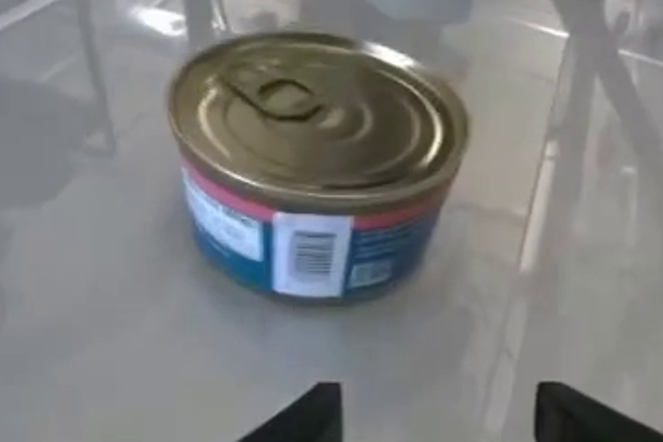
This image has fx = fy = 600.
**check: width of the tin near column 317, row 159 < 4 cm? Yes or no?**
No

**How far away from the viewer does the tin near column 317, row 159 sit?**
Estimated at 155 mm.

